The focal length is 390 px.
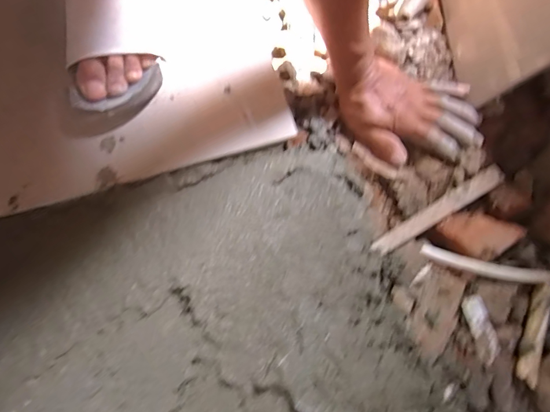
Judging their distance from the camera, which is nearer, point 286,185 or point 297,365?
point 297,365

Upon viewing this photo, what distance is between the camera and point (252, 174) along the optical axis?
405 mm

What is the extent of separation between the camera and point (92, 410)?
13.39 inches

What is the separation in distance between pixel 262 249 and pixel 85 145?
222 millimetres

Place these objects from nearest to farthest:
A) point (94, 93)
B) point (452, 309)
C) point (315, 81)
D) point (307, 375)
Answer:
point (307, 375), point (452, 309), point (94, 93), point (315, 81)

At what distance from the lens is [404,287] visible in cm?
38.2

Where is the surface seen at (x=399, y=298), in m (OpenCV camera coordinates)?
(0.122, 0.091, 0.378)

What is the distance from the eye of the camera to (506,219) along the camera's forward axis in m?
0.402

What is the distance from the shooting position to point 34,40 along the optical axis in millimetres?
610

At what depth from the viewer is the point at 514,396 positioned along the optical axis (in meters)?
0.342

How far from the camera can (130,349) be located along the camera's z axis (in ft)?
1.165

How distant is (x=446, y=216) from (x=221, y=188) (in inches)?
9.28

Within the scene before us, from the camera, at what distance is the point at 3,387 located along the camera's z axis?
1.135ft

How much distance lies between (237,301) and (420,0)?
42.8cm

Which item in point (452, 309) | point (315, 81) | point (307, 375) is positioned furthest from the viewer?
point (315, 81)

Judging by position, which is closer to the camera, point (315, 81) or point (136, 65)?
point (136, 65)

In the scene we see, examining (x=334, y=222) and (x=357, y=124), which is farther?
(x=357, y=124)

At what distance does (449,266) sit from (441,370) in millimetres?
99

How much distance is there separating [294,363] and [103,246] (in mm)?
220

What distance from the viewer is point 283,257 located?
1.228 feet

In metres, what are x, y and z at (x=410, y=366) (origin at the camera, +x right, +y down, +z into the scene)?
(0.121, 0.144, 0.344)

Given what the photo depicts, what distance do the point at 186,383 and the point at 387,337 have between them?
188 millimetres

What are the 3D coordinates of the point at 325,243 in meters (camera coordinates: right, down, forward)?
(0.049, 0.037, 0.379)
